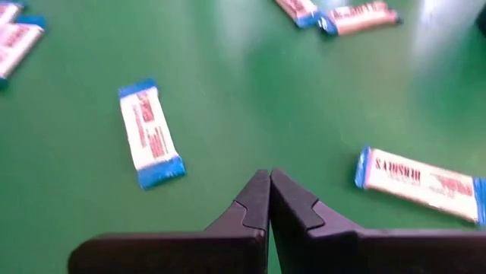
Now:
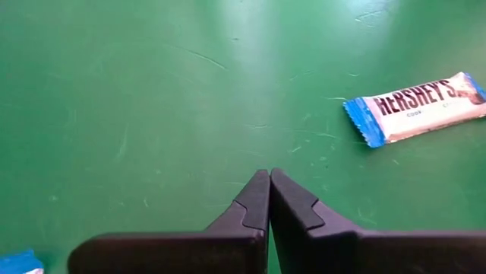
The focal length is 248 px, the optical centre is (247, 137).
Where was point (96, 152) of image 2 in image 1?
[176, 46]
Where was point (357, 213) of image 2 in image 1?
[325, 63]
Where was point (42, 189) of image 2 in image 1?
[148, 62]
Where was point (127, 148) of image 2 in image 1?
[194, 43]
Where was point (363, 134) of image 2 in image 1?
[325, 28]
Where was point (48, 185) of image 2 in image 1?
[152, 60]
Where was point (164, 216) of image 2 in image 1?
[219, 69]
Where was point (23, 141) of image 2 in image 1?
[133, 44]
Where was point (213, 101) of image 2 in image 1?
[239, 22]
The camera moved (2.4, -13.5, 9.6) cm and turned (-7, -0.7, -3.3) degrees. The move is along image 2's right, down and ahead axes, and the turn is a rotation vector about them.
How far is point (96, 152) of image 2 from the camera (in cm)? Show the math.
Match in image 1: (176, 46)
Lens distortion: small
Without the rotation = (176, 46) rotated by (7, 0.7, 3.3) degrees = (182, 6)
Parallax in y = 6 - 152 = -146 px
Pixels from centre = 6 - 137 = -131 px
Depth = (focal length × move down - pixels from centre × move ahead) / parallax = (248 × (-13.5) - (-131) × 9.6) / (-146) = (-3348 - (-1257.6)) / (-146) = -2090.4 / (-146) = 14.3 cm
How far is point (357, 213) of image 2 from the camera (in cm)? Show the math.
Match in image 1: (325, 63)
Lens distortion: small
Without the rotation = (325, 63) rotated by (7, 0.7, 3.3) degrees = (337, 33)
Parallax in y = 33 - 213 = -180 px
Pixels from centre = 33 - 137 = -104 px
Depth = (focal length × move down - pixels from centre × move ahead) / parallax = (248 × (-13.5) - (-104) × 9.6) / (-180) = (-3348 - (-998.4)) / (-180) = -2349.6 / (-180) = 13.1 cm
